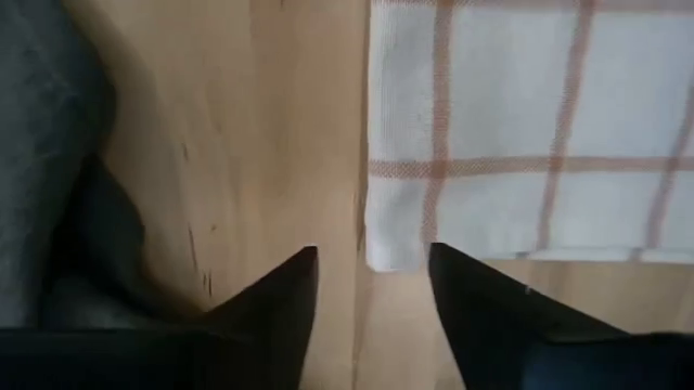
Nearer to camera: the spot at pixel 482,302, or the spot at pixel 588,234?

The spot at pixel 482,302

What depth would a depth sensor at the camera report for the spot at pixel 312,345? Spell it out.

One hundred eighty millimetres

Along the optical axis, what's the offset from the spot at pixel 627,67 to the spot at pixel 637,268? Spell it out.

Thirty-three millimetres

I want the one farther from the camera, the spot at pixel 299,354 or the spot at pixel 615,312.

The spot at pixel 615,312

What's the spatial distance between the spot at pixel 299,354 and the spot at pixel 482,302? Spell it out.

Forty-three millimetres

